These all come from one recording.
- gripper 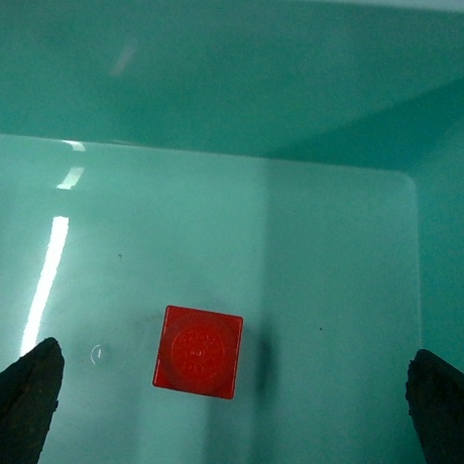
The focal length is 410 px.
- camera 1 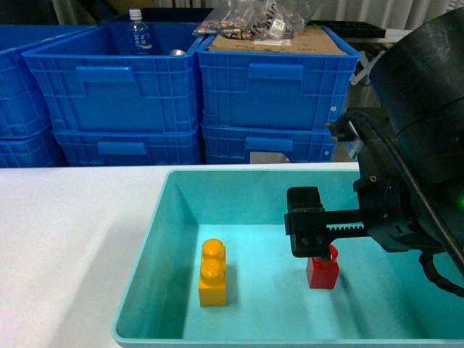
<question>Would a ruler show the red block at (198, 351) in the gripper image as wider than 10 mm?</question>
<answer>Yes</answer>
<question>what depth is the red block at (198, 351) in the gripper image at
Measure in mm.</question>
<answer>138</answer>
